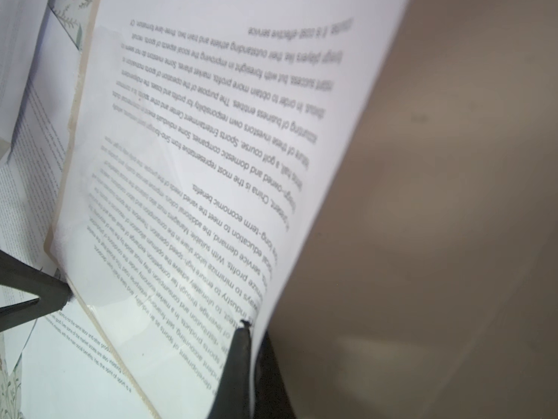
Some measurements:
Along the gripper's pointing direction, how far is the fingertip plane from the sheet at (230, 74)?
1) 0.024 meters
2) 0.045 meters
2
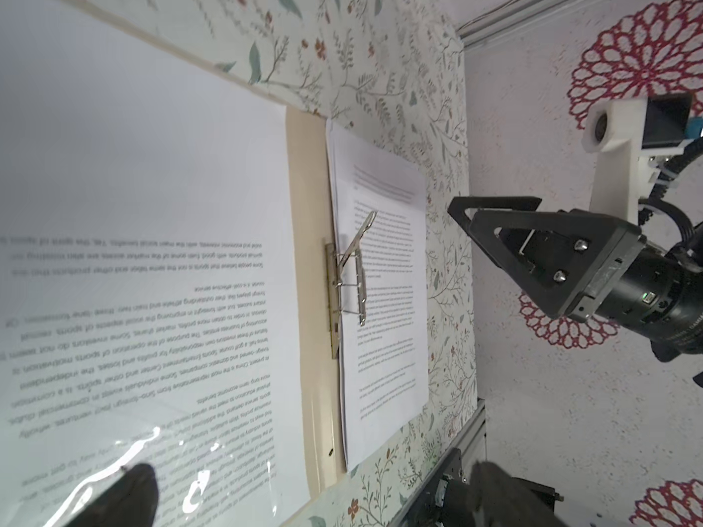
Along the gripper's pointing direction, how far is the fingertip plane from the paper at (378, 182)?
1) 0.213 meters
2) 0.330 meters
2
